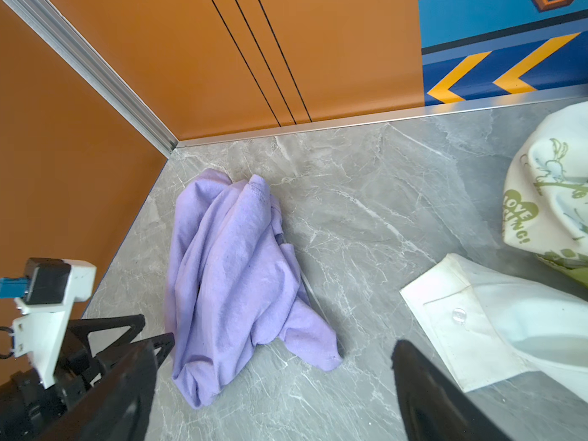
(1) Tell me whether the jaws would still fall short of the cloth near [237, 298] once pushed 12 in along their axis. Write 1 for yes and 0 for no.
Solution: 0
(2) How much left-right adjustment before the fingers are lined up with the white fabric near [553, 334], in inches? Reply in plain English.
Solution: The side-to-side move that centers the gripper on the white fabric near [553, 334] is 7.5 in right.
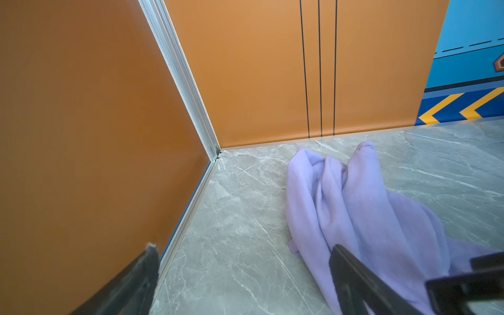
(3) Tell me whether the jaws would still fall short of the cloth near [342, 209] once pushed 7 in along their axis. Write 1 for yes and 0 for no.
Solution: 0
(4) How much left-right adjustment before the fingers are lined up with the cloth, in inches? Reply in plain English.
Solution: The side-to-side move that centers the gripper on the cloth is 5.4 in right.
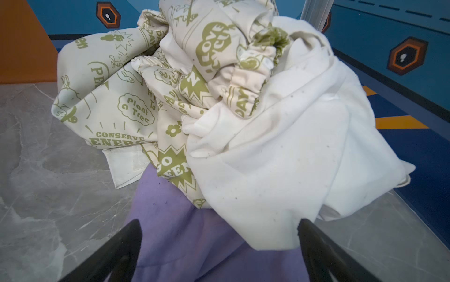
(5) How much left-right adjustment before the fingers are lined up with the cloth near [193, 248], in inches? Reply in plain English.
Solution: The side-to-side move that centers the gripper on the cloth near [193, 248] is 0.9 in left.
